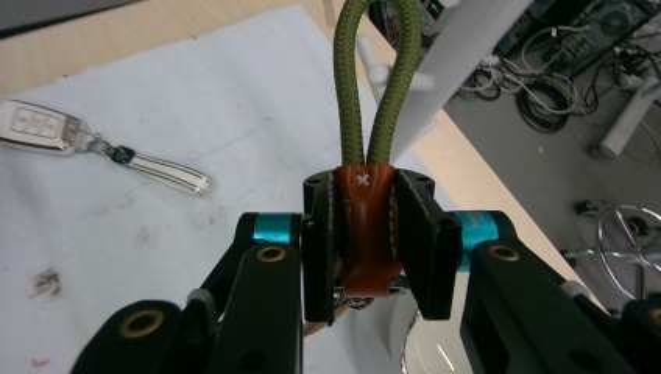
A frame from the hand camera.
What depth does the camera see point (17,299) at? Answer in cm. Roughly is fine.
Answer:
25 cm
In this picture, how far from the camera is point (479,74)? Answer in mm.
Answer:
1282 mm
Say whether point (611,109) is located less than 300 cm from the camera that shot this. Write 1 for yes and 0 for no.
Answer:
1
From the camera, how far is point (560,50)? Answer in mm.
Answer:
1305 mm
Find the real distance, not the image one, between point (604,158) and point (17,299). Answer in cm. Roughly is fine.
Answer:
163 cm
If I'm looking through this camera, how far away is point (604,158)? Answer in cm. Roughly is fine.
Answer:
127 cm
